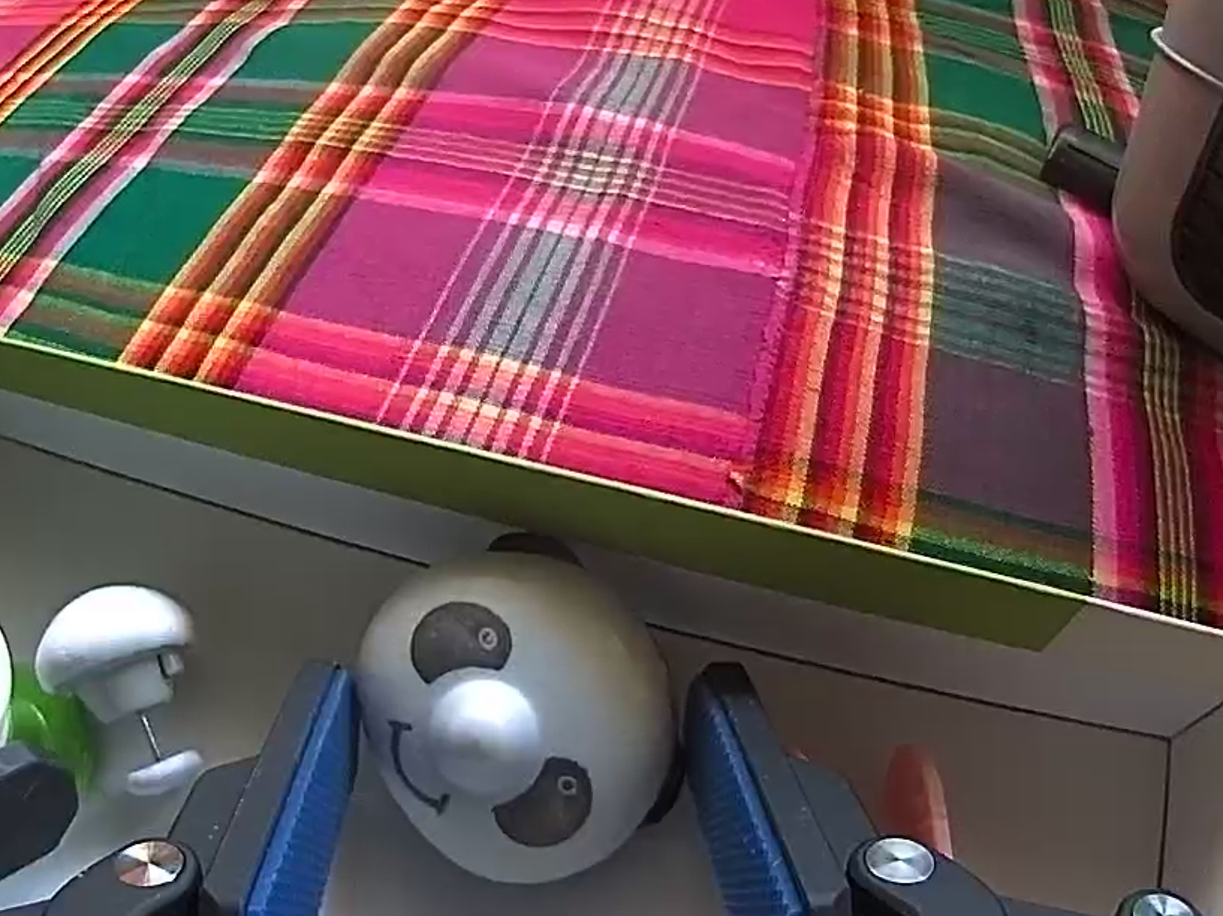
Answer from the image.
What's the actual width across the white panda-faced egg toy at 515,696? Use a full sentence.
Side to side, the width of the white panda-faced egg toy at 515,696 is about 3.9 centimeters.
